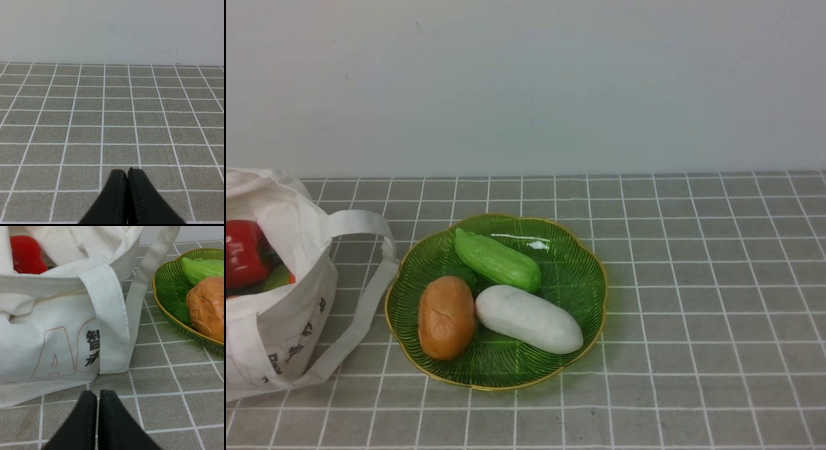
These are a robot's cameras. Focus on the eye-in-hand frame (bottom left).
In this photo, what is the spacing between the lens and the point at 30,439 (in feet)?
0.835

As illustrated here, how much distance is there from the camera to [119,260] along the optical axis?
240mm

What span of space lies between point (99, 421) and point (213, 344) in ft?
0.782

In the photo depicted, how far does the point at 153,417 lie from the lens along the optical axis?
274 millimetres

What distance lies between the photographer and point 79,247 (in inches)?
12.75

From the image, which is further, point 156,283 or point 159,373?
point 156,283

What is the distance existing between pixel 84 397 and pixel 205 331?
25.6 cm

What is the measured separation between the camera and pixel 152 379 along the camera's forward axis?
30.9 cm

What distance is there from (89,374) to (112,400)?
0.193 metres

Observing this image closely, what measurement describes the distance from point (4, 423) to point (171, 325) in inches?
9.29

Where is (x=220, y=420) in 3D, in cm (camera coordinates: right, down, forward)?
(10.3, 7.8, 27.5)

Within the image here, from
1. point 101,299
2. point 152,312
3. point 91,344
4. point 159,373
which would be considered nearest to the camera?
point 101,299

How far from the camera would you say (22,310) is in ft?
0.700

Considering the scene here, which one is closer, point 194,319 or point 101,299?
point 101,299

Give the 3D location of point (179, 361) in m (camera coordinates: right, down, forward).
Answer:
(0.077, 0.027, 0.330)

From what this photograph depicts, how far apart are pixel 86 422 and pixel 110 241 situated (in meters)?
0.243

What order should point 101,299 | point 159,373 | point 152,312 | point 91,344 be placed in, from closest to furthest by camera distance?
point 101,299
point 91,344
point 159,373
point 152,312

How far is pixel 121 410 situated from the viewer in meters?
0.096

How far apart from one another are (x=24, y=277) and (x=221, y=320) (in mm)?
222

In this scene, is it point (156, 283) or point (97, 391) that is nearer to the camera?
point (97, 391)

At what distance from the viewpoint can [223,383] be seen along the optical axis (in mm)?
308

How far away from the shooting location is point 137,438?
79mm

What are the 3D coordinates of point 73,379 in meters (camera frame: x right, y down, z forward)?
(-0.040, 0.044, 0.292)
